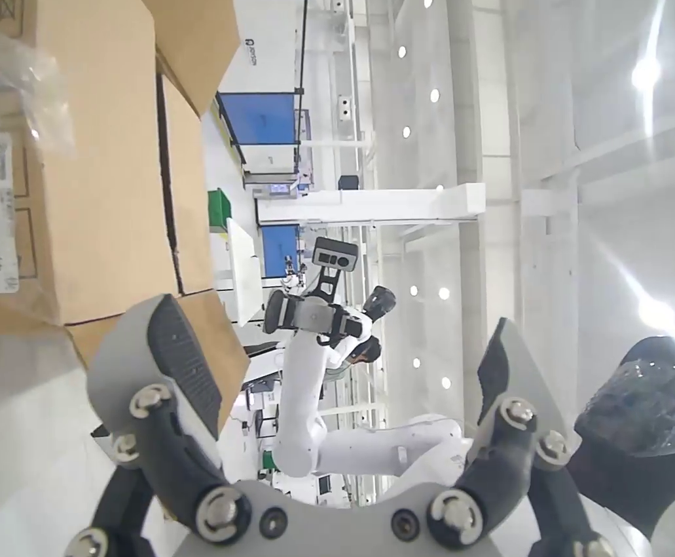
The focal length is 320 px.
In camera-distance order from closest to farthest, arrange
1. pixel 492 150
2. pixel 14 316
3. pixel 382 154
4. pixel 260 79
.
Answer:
1. pixel 14 316
2. pixel 260 79
3. pixel 492 150
4. pixel 382 154

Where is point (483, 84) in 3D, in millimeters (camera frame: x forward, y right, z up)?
(4364, 1987, 2657)

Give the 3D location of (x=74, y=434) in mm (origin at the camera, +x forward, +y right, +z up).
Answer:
(342, -311, -183)

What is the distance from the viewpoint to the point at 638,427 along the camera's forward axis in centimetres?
35.3

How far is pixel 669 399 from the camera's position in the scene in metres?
0.354

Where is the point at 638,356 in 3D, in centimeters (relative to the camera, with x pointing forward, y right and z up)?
(44.2, 45.6, -11.7)

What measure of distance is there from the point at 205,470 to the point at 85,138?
0.648 ft

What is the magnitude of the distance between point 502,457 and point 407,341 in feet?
21.008

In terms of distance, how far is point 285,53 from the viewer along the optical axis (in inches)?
120.19

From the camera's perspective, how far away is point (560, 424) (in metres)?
0.076

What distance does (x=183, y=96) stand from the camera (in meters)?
0.367

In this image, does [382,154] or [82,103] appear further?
[382,154]

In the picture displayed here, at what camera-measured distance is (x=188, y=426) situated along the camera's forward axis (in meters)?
0.076

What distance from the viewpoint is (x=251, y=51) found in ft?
9.913

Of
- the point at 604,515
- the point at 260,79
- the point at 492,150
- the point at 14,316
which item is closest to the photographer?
the point at 14,316

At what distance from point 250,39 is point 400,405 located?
6140 millimetres

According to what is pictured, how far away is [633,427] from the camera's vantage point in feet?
1.173

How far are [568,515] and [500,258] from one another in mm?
5113

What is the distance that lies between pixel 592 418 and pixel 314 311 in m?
0.408

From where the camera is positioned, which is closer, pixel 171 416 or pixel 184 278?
pixel 171 416

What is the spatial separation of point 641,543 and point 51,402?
0.661 metres

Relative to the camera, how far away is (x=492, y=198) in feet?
14.741

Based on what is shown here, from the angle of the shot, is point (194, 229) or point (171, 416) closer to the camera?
point (171, 416)
